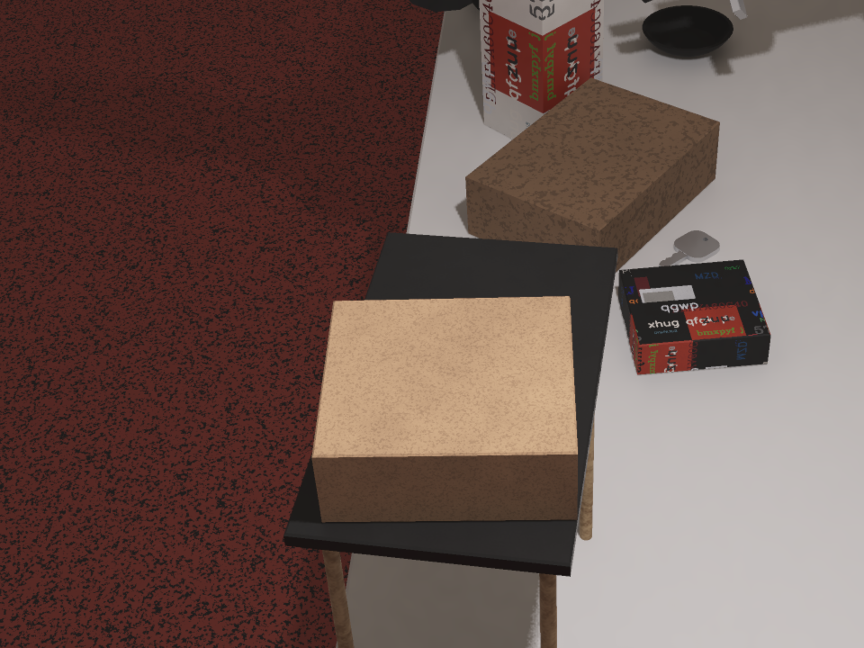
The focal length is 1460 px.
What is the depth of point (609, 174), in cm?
101.1
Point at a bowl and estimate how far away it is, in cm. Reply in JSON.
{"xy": [688, 30], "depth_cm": 124.5}
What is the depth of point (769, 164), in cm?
109.7
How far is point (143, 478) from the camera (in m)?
1.735
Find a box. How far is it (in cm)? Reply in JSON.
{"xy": [447, 411], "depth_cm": 58.3}
